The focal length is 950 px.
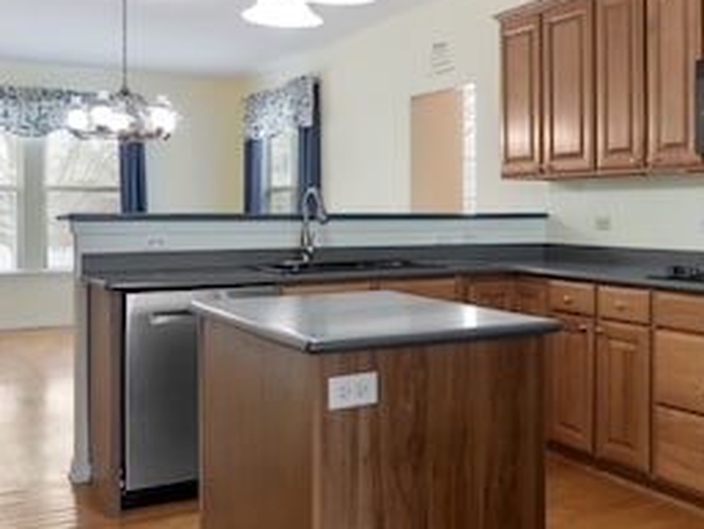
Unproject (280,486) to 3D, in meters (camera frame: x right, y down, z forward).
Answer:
(-0.15, 0.50, 2.20)

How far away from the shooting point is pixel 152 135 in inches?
286

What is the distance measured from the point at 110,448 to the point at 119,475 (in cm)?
11

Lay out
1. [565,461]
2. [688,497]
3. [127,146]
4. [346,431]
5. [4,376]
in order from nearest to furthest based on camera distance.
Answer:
[346,431] → [688,497] → [565,461] → [4,376] → [127,146]

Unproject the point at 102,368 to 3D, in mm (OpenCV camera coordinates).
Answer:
(-958, 414, 4054)

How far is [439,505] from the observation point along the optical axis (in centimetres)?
214

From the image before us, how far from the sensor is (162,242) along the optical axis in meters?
4.60

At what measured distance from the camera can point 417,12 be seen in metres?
6.70

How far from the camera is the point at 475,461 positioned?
2.17 metres

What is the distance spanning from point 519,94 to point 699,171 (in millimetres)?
1228

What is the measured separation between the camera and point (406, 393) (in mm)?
2090

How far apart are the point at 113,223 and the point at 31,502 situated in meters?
1.22

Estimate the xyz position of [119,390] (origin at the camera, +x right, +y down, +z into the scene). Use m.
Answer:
(-0.85, 0.47, 3.82)

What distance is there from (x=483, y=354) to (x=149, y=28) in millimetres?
6384

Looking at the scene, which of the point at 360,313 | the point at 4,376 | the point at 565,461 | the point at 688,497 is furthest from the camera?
the point at 4,376

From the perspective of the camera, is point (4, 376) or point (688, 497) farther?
point (4, 376)

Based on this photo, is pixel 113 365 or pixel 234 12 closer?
pixel 113 365

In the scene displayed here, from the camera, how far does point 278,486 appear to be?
2.22 meters

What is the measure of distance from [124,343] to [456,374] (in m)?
1.96

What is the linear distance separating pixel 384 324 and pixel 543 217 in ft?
10.7

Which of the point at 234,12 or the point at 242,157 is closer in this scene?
the point at 234,12

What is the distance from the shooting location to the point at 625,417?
371cm

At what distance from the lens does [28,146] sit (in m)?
9.85
